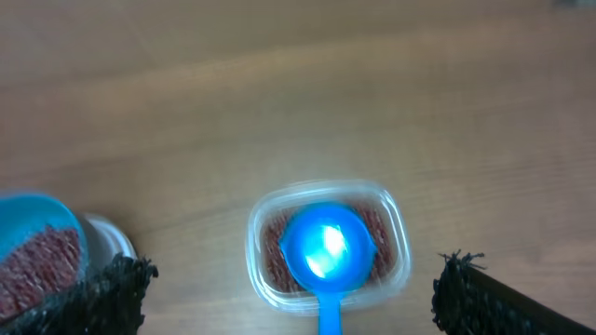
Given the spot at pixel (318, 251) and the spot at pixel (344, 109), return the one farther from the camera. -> The spot at pixel (344, 109)
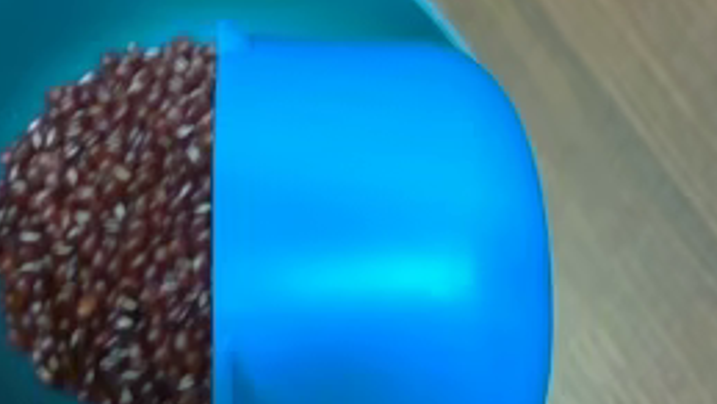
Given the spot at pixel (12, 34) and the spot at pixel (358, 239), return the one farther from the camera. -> The spot at pixel (12, 34)
